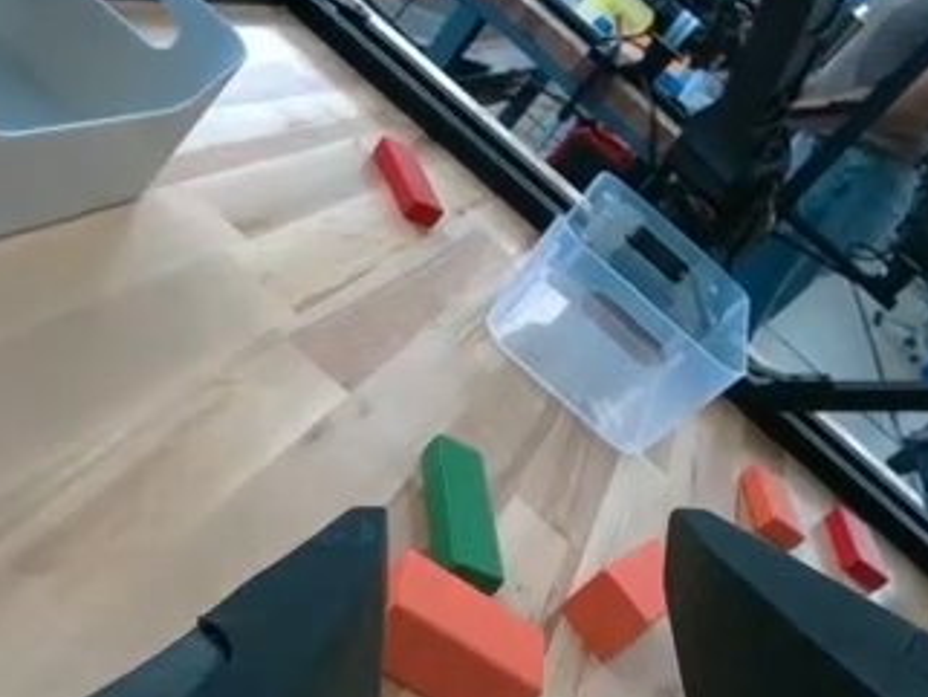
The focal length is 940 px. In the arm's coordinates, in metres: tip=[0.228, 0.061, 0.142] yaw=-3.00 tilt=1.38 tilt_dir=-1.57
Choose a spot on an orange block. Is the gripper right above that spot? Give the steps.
Orange block: pixel (464, 646)
Spot straight below the gripper: below the picture
Error right in the picture ≈ 0.087 m
Error up in the picture ≈ 0.129 m
Picture right, in the arm's axes = (cos(yaw), sin(yaw)) = (cos(-3.00), sin(-3.00)) = (-0.990, -0.141)
Picture up, in the arm's axes = (-sin(yaw), cos(yaw)) = (0.141, -0.990)
Move = error right · picture right + error up · picture up = 0.087 · (-0.990, -0.141) + 0.129 · (0.141, -0.990) = (-0.068, -0.140) m
Goal = tip + move = (0.228, 0.061) + (-0.068, -0.140) = (0.160, -0.079) m
Distance to move = √((-0.068)² + (-0.140)²) = 0.156 m
Lined up (within 0.02 m)? 0.156 ≥ 0.02, so no
